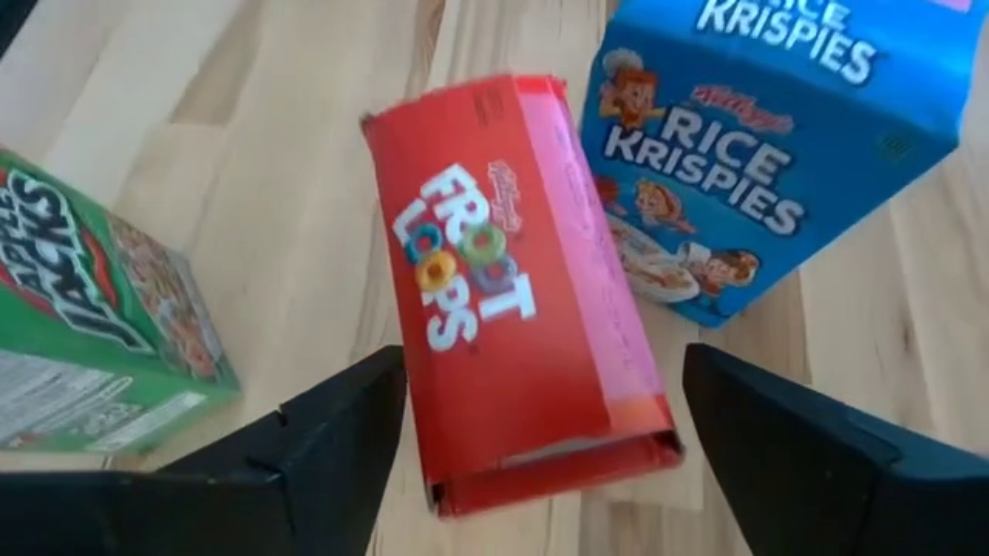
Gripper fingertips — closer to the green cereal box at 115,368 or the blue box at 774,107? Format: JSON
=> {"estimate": "blue box"}
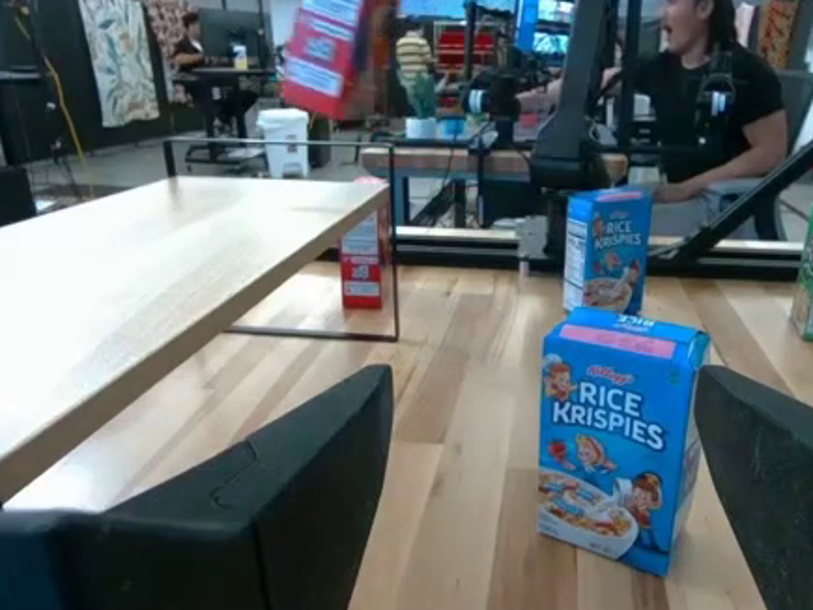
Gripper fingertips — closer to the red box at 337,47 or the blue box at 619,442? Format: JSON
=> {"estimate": "blue box"}
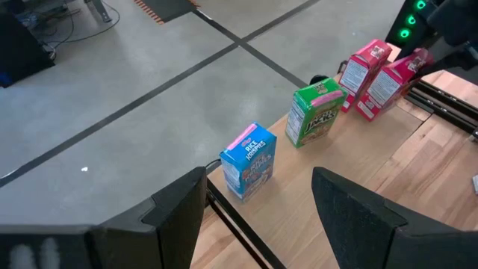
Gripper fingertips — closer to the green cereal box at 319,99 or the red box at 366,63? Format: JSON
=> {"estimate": "green cereal box"}
